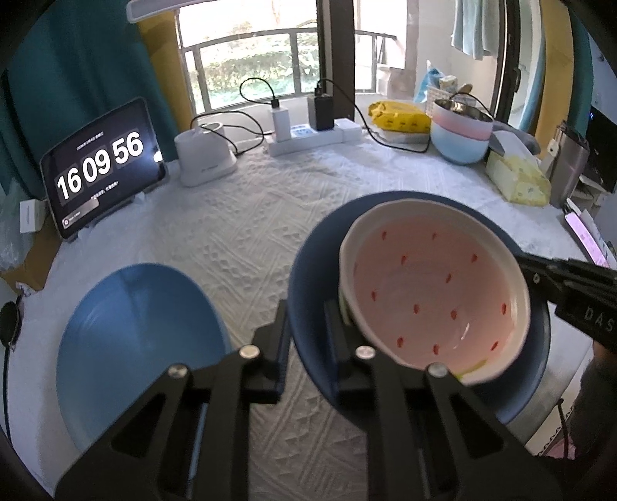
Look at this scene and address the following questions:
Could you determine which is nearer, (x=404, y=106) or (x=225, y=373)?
(x=225, y=373)

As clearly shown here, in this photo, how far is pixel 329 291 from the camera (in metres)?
0.13

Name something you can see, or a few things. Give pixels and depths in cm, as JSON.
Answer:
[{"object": "dark blue bowl", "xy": [316, 278], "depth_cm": 12.7}]

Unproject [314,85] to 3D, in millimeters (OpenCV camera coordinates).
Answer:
(72, -1416, 1702)

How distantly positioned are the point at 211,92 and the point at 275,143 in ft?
5.47

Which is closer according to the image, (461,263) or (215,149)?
(461,263)

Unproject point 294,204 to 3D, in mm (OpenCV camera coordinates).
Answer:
(-15, -55, 295)

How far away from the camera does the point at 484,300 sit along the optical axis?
126mm

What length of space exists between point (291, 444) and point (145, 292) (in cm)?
17.9

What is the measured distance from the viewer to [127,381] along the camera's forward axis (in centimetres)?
13.9

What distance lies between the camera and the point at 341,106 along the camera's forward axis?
51.9 centimetres

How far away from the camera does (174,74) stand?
27.9 cm

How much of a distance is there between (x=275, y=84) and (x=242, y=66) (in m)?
0.34

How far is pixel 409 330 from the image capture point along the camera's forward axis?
14.0 centimetres

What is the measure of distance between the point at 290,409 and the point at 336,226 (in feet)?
0.43

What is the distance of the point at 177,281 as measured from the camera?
0.17 metres

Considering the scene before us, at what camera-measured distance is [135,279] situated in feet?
0.59

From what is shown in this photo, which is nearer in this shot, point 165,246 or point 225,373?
point 225,373
